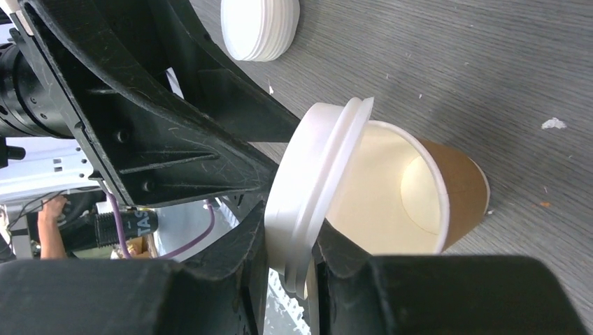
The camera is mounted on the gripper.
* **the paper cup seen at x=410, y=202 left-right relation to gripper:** Right.
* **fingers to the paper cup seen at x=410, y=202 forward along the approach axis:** 3.5 cm.
